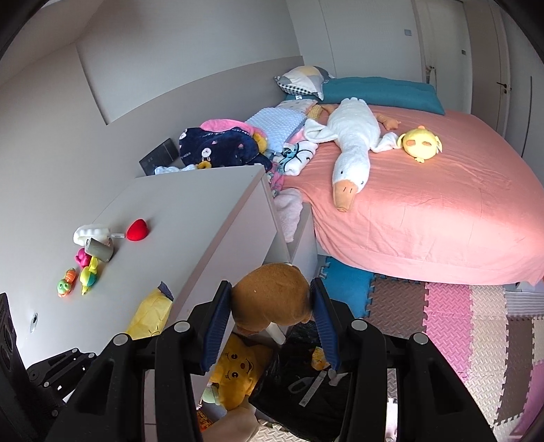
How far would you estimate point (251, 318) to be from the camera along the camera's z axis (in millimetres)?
99

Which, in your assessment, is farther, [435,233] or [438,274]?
[438,274]

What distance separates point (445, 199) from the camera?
604 millimetres

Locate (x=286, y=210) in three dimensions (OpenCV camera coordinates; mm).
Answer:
(49, -36, 729)

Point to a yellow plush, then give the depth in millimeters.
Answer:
(239, 367), 689 millimeters

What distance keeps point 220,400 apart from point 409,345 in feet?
2.87

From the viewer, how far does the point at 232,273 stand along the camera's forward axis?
1.150 ft

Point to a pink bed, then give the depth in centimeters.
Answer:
(428,206), 62.1 centimeters

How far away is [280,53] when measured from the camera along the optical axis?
158.4 centimetres

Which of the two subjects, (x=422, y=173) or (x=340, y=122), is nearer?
(x=422, y=173)

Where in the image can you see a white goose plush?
(353,154)

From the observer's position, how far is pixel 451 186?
0.63 metres

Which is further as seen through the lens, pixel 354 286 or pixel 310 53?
pixel 310 53

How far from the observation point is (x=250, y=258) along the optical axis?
1.330 feet

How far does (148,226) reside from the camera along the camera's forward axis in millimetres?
370

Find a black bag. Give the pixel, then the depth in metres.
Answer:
(306, 388), 0.627 metres

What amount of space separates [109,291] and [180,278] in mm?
153

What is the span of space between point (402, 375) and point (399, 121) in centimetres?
141.1

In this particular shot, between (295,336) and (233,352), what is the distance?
0.27 m

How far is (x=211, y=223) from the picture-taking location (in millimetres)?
325

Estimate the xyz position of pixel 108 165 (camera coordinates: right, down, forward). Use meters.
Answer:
(-0.513, -0.184, 0.517)
